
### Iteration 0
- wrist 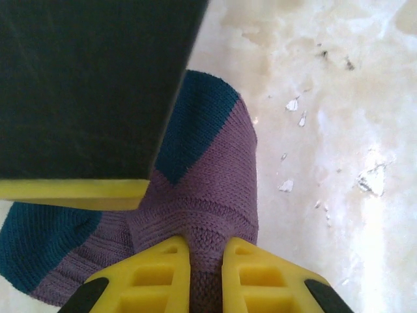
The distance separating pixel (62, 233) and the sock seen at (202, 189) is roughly 7.3 centimetres.

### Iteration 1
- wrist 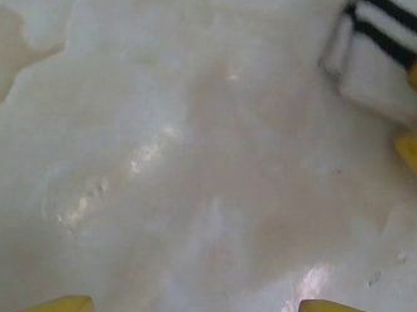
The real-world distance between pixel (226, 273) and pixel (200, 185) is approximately 3.1 centimetres.
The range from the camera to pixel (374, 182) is 20.0 centimetres.

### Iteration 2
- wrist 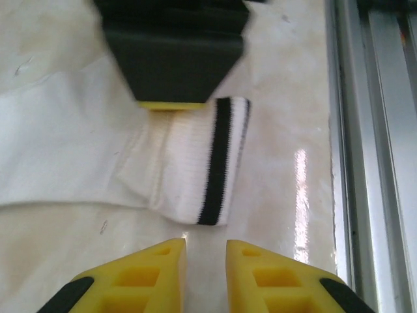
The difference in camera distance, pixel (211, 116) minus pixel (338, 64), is -4.1 centimetres.
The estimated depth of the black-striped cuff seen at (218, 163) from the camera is 13.5 centimetres.

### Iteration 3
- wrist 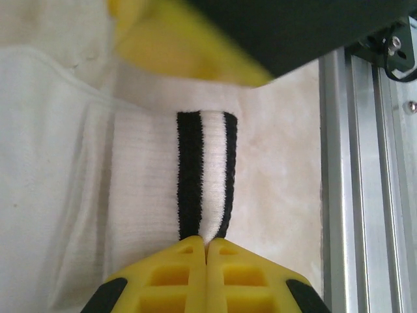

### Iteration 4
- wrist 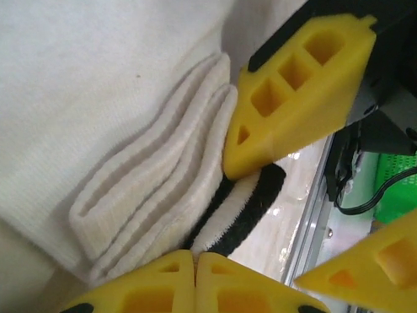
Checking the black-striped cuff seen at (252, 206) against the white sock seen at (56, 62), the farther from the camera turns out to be the black-striped cuff.

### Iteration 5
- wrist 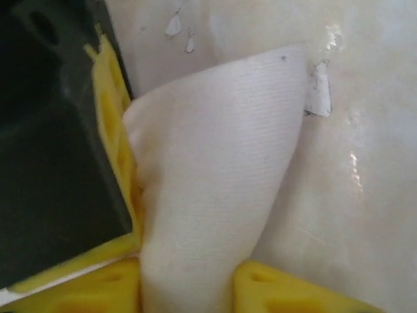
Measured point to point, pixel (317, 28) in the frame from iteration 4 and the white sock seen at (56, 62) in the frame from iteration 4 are 7.9 centimetres apart.
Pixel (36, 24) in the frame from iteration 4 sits 6.5 centimetres from the camera.
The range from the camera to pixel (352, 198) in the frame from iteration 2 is 14.8 centimetres.
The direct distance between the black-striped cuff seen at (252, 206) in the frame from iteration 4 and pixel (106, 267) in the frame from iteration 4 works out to 5.0 centimetres.
